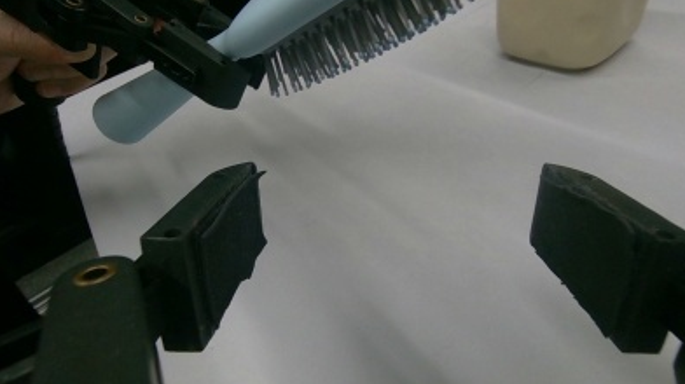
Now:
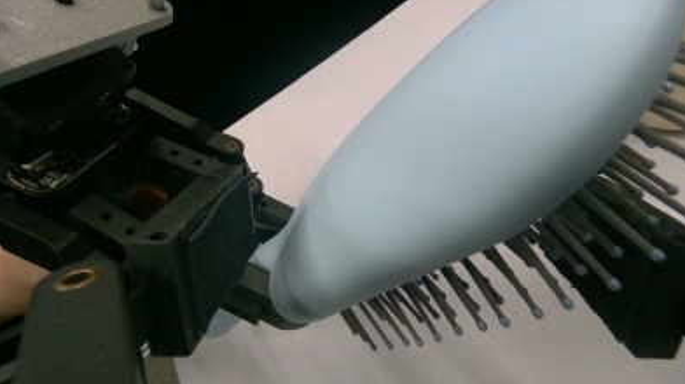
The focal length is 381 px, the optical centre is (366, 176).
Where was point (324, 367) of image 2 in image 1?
hidden
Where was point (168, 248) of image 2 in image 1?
moved
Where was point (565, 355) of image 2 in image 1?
[465, 211]
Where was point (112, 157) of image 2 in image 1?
out of view
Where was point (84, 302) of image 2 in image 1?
on the gripper
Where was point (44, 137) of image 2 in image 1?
out of view
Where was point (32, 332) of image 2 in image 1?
on the gripper
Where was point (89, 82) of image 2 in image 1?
out of view
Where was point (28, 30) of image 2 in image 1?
out of view
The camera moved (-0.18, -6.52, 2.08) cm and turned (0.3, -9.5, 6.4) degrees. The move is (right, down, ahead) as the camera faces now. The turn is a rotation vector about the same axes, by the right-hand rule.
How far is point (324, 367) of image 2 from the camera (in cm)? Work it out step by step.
Same point in image 1: hidden, so can't triangulate
Depth by eye ≈ 20.0 cm
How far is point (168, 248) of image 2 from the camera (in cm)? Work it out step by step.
Same point in image 1: it moved, so can't triangulate
Depth by eye ≈ 6.2 cm
